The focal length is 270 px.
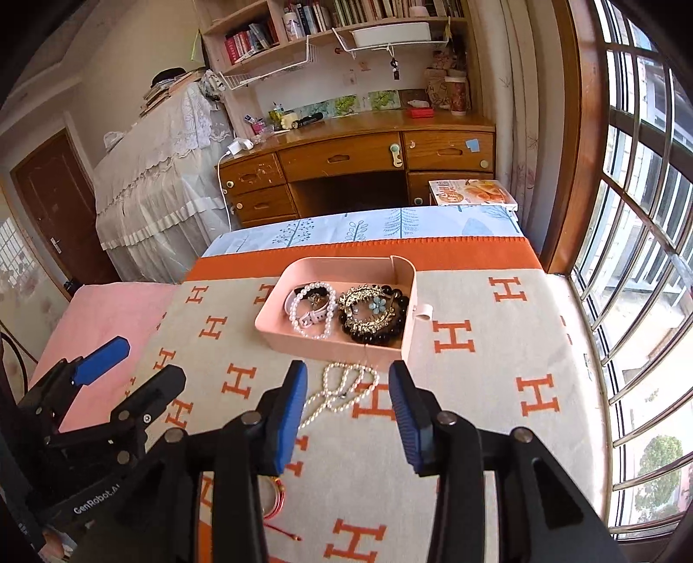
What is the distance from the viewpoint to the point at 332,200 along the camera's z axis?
1356 mm

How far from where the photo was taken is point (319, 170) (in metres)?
0.961

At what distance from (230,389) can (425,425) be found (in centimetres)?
29.2

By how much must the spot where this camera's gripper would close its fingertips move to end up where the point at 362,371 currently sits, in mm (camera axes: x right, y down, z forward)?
(15, 42, 148)

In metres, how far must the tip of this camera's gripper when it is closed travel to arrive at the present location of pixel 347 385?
0.155

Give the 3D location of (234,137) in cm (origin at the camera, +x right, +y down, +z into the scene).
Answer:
(-60.7, -86.4, 113.6)

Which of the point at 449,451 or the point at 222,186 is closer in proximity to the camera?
the point at 449,451

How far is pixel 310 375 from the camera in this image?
291 mm

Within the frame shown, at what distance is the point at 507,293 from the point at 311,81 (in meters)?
1.448

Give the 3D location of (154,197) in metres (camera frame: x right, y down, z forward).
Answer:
(-1.056, -0.553, 1.086)

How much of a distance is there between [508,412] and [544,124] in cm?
86.5

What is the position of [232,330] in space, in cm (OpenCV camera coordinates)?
(-17.1, 4.8, 36.6)

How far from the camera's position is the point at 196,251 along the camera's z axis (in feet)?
4.328

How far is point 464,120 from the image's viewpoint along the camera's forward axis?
742mm

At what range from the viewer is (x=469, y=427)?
0.071 metres

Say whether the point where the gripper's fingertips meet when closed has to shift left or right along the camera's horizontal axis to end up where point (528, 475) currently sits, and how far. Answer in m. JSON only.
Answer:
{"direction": "right", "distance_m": 0.048}

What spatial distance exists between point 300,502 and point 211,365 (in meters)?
0.224

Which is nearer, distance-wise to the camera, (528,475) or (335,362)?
(528,475)

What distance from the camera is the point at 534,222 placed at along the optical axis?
2.564 ft

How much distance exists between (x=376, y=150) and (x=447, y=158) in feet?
0.847

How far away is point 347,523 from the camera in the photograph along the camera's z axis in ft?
0.568

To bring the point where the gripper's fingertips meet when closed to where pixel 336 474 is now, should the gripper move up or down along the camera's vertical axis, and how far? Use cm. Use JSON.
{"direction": "down", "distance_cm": 12.8}

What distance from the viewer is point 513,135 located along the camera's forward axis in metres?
0.646

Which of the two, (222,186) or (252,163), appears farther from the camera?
(222,186)

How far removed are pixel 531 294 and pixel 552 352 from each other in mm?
89

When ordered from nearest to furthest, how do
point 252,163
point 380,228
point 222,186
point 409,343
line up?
1. point 409,343
2. point 380,228
3. point 252,163
4. point 222,186

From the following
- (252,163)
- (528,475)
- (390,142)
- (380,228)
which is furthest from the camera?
(252,163)
